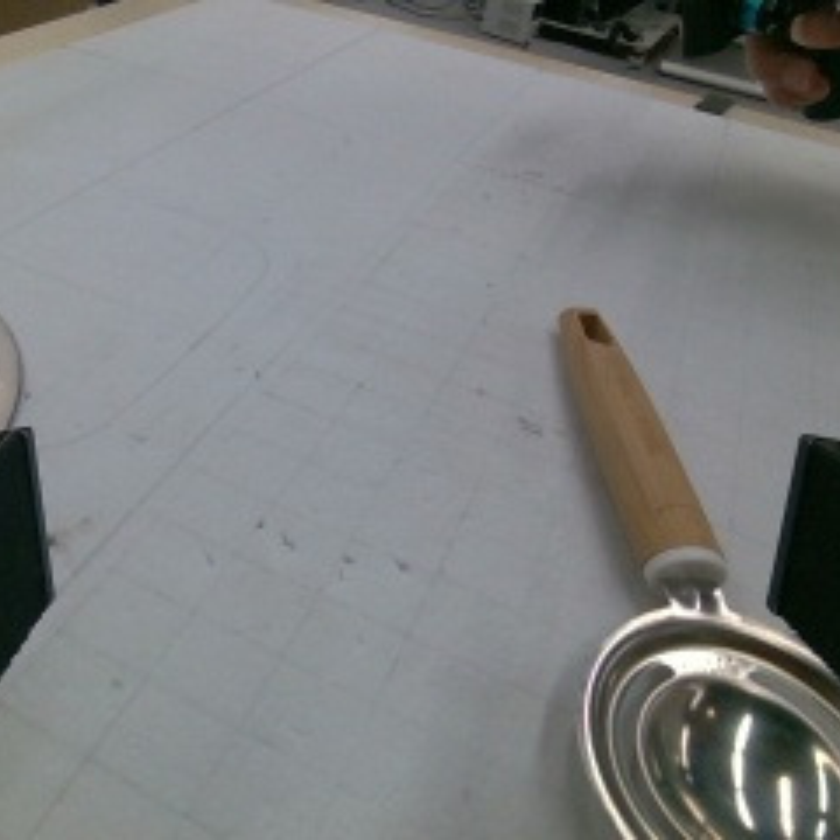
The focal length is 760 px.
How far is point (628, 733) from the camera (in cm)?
15.9
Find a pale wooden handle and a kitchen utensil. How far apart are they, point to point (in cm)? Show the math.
Pale wooden handle: pixel (656, 498), depth ~ 19.8 cm
Kitchen utensil: pixel (736, 747), depth ~ 16.1 cm
Difference in the image plane ~ 4.9 cm
Depth difference = 19.8 - 16.1 = 3.7 cm
Distance = sqrt(difference in the image plane**2 + depth difference**2) = sqrt(4.9**2 + 3.7**2) = 6.1 cm
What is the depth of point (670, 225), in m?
0.369
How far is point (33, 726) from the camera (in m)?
0.155
